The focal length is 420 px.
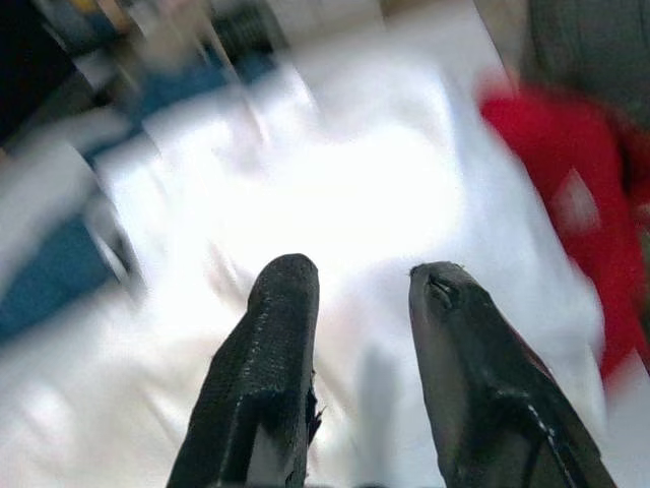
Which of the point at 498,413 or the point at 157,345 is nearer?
the point at 498,413

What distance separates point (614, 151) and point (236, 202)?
0.21 metres

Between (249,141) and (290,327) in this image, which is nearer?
(290,327)

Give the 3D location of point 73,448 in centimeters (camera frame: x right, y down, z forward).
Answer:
(-11.5, 9.2, 18.8)

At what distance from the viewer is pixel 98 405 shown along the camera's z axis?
18.9cm

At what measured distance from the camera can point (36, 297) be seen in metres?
0.37

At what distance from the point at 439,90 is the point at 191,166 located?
5.22 inches

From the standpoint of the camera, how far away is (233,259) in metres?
0.19

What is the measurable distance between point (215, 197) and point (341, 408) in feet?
0.38

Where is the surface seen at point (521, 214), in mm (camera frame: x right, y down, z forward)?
(80, -13, 169)

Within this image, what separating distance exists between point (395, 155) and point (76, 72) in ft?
3.25

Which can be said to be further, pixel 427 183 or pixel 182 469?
pixel 427 183

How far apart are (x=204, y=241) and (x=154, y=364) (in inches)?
2.32

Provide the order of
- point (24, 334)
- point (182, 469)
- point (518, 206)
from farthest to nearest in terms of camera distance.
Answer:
point (24, 334) > point (518, 206) > point (182, 469)

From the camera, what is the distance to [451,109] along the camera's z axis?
7.19 inches

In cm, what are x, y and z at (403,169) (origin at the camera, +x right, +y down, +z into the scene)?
(3.3, -3.3, 17.8)

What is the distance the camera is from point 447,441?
7.3cm

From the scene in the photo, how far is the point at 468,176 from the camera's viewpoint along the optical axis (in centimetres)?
17.1

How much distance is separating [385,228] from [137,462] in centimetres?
14.8

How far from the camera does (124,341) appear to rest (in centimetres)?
19.6

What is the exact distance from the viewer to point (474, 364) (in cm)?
6.3

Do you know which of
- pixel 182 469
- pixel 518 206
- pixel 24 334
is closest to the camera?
pixel 182 469

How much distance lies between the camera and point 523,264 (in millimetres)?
162
